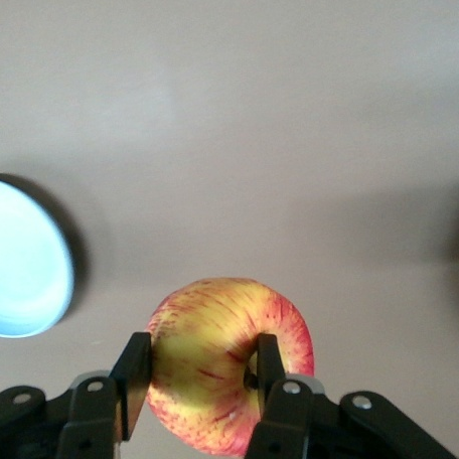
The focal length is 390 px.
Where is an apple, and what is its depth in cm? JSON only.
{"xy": [207, 323], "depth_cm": 14.7}
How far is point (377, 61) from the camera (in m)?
0.343
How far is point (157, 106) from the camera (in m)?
0.390
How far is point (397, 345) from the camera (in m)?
0.418
